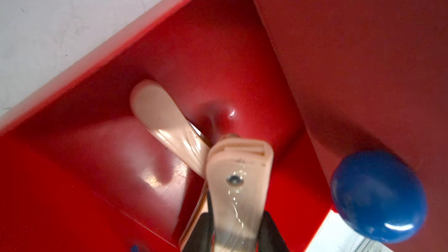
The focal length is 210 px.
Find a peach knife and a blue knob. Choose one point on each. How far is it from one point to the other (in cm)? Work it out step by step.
Peach knife: pixel (238, 189), depth: about 7.2 cm
Blue knob: pixel (378, 195), depth: about 7.6 cm
Gap in the image plane: about 5.2 cm
Depth gap = 7.6 - 7.2 = 0.4 cm
Straight-line distance = sqrt(gap in the image plane^2 + depth gap^2) = sqrt(5.2^2 + 0.4^2) = 5.2 cm
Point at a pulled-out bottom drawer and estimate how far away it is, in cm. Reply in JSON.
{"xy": [81, 189], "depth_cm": 11.9}
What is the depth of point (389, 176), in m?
0.077
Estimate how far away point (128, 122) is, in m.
0.128
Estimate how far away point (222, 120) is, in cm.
16.9
